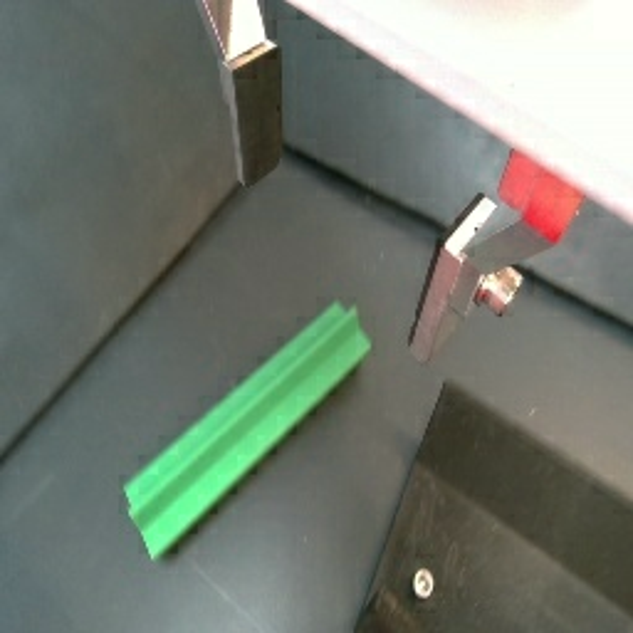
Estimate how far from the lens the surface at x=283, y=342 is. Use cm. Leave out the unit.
27.2
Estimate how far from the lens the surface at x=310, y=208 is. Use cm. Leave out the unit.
33.3
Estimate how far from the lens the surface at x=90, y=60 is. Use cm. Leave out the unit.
26.1
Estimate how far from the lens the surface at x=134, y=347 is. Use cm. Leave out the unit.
26.9
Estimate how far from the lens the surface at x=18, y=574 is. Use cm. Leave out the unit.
20.4
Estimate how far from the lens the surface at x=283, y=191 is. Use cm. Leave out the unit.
34.3
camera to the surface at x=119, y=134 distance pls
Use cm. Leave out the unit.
27.2
